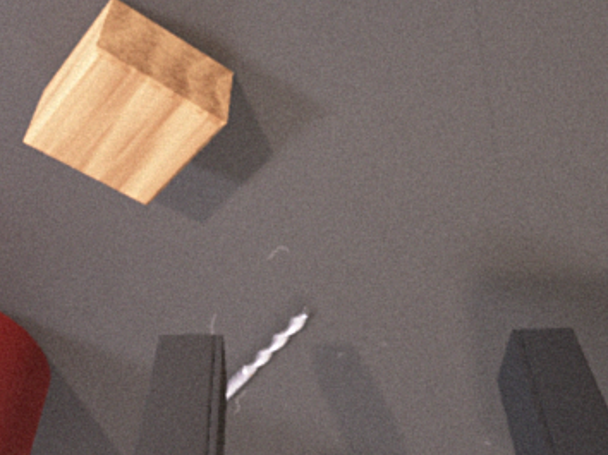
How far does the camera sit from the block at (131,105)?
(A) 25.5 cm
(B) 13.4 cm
B
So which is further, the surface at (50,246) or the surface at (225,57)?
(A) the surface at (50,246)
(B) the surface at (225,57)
A
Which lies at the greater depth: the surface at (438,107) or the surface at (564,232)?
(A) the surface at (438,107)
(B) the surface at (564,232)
B
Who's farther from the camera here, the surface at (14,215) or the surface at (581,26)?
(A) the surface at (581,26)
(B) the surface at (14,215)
B
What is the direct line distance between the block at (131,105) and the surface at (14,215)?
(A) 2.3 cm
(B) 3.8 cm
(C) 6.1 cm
C
